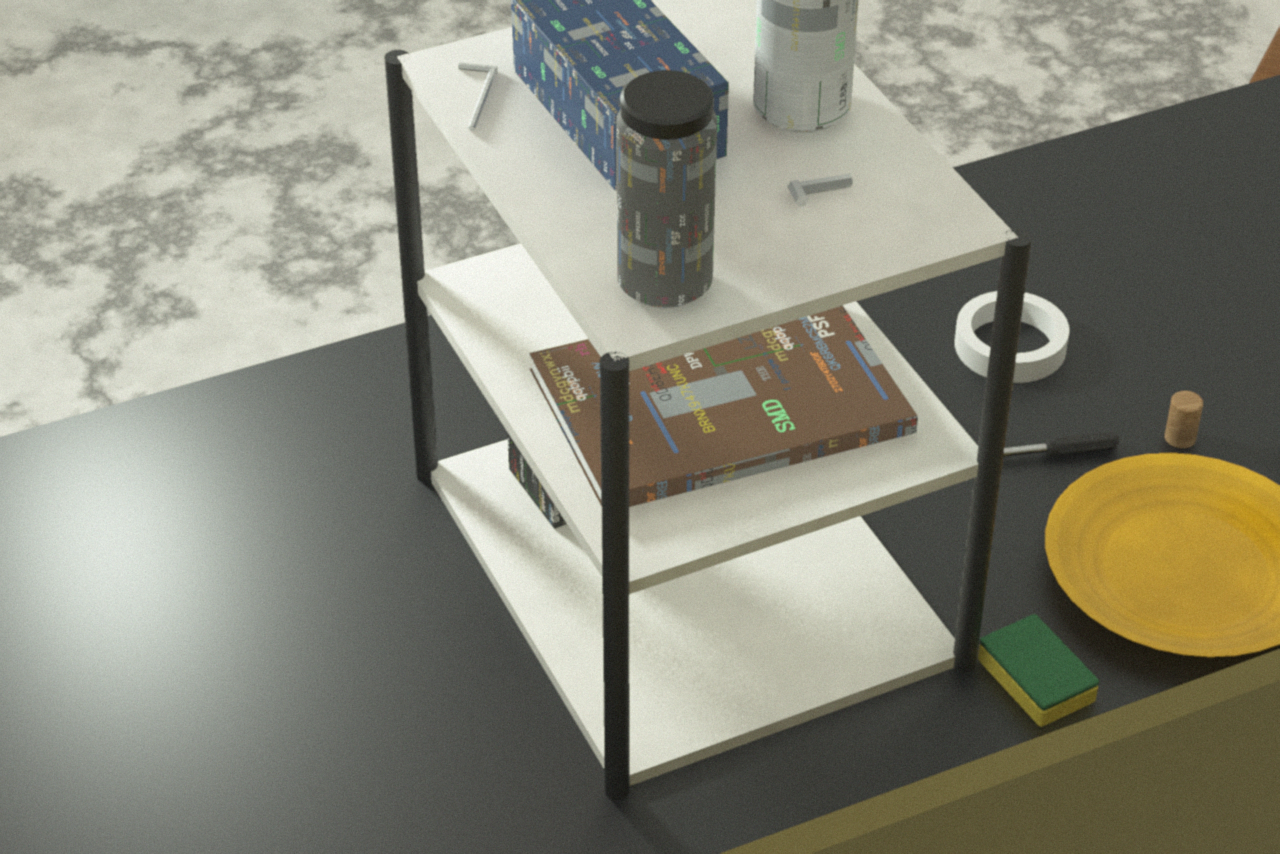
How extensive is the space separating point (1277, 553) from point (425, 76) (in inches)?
31.99

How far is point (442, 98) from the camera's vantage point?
1897mm

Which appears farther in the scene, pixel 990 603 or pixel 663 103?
pixel 990 603

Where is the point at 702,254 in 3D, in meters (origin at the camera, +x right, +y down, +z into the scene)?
(0.041, -0.113, 1.695)

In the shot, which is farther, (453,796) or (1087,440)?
(1087,440)

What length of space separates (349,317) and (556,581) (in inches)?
68.79

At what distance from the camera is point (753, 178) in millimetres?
1826

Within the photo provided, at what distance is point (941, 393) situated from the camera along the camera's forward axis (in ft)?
7.571

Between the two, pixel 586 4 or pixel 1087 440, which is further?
pixel 1087 440

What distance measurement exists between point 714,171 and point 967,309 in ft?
2.420

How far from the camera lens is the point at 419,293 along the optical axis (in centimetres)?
207.6

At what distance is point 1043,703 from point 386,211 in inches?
85.81

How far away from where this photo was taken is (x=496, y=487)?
86.52 inches

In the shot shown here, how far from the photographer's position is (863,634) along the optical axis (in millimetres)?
2072

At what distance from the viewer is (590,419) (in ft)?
6.312

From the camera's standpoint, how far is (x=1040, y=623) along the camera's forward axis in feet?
6.773

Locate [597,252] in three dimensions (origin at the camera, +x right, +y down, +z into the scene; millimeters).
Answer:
(-29, -119, 1763)
